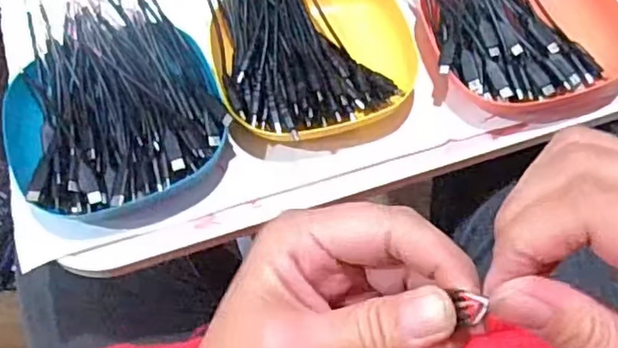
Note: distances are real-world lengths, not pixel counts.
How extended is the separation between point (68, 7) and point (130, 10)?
0.138 feet

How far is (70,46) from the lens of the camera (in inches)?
17.64

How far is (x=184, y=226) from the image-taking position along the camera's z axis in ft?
1.38

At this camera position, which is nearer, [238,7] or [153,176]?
[153,176]

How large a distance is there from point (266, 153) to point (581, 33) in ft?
0.78

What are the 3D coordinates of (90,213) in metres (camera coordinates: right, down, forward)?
(-0.136, 0.025, 0.407)

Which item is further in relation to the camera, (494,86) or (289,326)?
(494,86)

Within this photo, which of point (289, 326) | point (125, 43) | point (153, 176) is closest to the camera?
point (289, 326)

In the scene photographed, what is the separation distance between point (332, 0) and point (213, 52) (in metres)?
0.10

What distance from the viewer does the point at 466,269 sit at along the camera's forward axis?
0.666 ft

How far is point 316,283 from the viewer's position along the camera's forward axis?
0.22 meters

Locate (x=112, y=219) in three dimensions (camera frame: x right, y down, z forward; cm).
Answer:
(-12.5, 2.9, 41.3)

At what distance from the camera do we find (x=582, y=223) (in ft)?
0.56

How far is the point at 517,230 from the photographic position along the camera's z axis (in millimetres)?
184

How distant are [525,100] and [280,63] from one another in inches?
6.53

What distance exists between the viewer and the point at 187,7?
0.46 meters

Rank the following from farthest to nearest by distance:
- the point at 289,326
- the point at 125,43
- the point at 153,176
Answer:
the point at 125,43 > the point at 153,176 > the point at 289,326

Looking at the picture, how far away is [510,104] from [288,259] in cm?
25.4

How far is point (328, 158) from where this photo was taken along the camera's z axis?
17.10 inches

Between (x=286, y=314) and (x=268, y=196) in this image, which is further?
(x=268, y=196)

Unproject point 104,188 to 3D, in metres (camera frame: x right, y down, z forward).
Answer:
(-0.127, 0.009, 0.403)

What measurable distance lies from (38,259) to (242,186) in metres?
0.14

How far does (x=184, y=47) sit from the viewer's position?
1.470ft
